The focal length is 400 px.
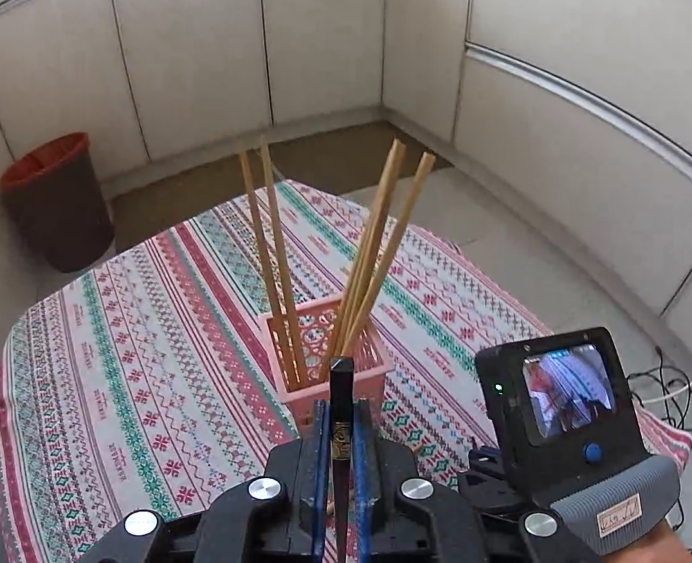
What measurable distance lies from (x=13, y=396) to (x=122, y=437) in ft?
0.564

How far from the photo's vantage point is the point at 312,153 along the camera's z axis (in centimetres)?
120.4

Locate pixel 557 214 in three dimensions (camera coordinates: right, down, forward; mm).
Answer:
(492, -164, 825)

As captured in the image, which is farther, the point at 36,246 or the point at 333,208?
the point at 36,246

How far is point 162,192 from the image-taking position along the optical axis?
1073mm

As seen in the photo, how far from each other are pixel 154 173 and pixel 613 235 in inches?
48.60

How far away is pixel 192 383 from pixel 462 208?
33.43 inches

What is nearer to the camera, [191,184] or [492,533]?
[492,533]

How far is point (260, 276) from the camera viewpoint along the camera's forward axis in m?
0.453

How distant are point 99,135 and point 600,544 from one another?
1248mm

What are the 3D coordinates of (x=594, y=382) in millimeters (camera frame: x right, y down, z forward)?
(132, 51, 175)

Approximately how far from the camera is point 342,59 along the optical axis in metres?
1.133

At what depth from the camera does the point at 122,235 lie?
3.097 feet

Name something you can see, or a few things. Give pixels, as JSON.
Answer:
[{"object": "pink perforated plastic basket", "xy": [371, 390]}]

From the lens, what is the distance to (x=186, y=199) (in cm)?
104.5

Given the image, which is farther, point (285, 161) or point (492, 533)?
point (285, 161)

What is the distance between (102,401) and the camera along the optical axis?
0.335 meters

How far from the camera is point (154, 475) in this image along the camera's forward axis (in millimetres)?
286
